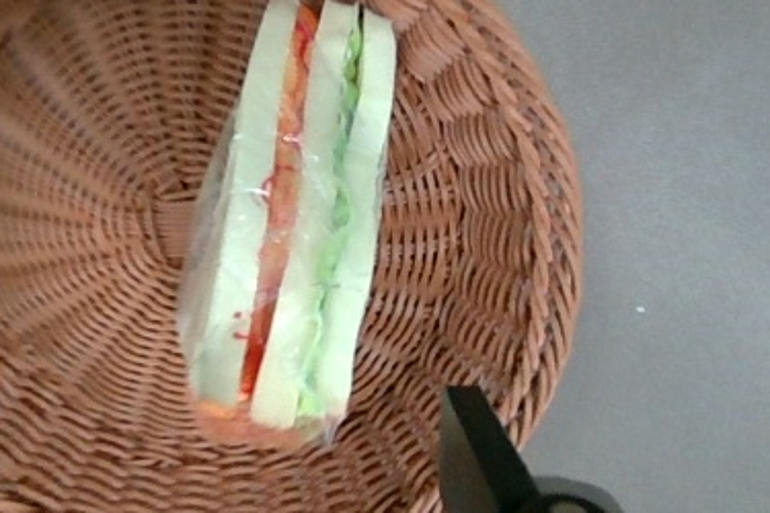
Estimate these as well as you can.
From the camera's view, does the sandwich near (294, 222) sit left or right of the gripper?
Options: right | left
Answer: right
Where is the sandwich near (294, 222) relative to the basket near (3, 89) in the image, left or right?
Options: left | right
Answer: right
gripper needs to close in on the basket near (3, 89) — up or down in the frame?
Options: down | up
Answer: up
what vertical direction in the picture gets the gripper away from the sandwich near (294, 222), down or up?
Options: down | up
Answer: down
